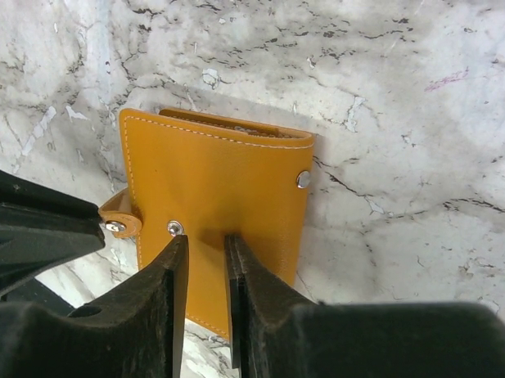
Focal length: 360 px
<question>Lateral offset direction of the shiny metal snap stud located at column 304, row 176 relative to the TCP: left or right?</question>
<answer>right</answer>
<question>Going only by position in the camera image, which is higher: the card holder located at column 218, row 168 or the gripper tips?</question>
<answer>the card holder located at column 218, row 168</answer>
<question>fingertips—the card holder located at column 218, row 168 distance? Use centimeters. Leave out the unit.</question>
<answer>3.3</answer>
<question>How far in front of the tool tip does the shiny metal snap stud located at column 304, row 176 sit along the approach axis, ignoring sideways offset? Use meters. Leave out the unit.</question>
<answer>0.006</answer>
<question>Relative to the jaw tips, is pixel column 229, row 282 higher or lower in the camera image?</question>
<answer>lower</answer>
